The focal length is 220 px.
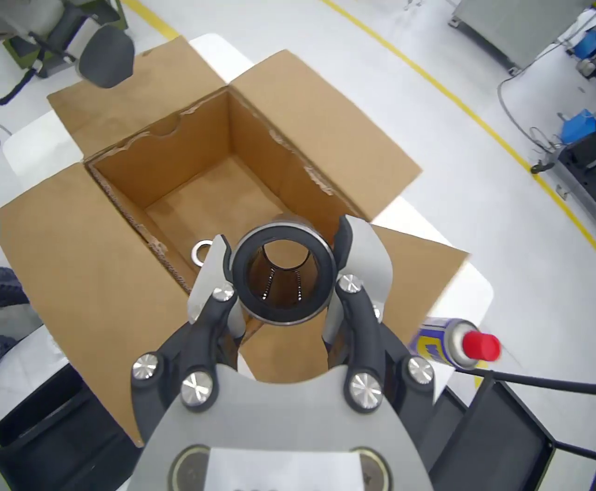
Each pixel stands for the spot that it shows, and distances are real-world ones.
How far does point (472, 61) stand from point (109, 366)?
3.41 m

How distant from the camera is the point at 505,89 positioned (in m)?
1.99

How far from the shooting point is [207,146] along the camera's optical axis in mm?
404

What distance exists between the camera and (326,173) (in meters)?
0.31

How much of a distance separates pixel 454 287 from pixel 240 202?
49.9 centimetres

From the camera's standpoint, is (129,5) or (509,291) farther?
(129,5)

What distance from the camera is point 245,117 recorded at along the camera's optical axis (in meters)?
0.35

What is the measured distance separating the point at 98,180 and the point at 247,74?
0.26 metres

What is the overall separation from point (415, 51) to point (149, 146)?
265.8 cm

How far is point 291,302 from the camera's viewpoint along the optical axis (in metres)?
0.10

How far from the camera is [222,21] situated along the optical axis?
1.59m

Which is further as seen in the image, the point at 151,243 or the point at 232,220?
the point at 232,220

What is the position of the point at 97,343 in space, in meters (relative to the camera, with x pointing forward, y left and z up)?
(0.207, 0.186, -0.104)

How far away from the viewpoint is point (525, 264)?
4.314 feet

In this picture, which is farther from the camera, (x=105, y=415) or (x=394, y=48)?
(x=394, y=48)

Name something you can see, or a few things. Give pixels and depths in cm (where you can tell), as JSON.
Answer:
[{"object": "can", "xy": [452, 341], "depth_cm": 27.4}, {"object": "metal cylinder sleeve", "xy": [284, 273]}, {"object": "ring", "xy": [200, 252]}]

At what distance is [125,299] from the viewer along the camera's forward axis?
22.4 centimetres

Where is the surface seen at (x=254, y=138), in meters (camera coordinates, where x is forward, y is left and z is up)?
(0.375, 0.059, 0.169)
